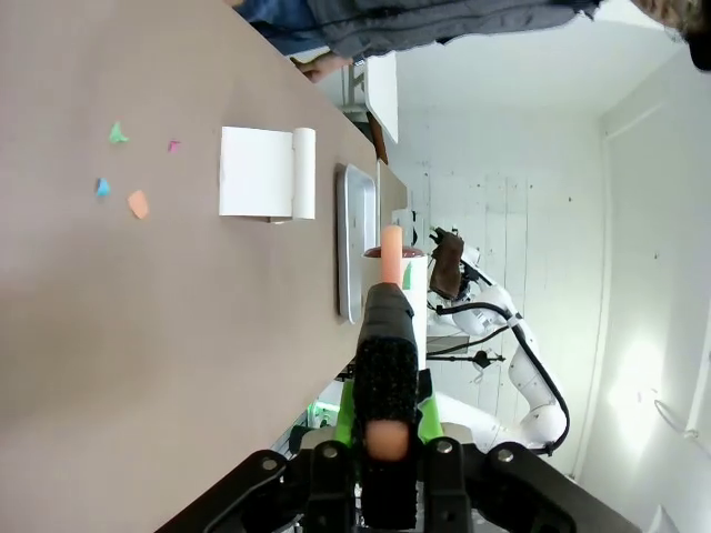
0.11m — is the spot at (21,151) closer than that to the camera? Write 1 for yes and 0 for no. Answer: 0
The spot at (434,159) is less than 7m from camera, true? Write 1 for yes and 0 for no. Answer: 1
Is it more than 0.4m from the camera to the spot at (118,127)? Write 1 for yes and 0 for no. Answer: 0
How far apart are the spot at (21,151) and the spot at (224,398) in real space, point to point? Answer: Around 0.34m, point to point.
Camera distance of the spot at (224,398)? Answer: Roughly 0.44m from the viewpoint.
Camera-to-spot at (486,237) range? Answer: Roughly 3.72m from the viewpoint.
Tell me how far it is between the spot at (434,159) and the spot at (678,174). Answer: My estimate is 2.27m.
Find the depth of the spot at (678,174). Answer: I'd say 2.05m.
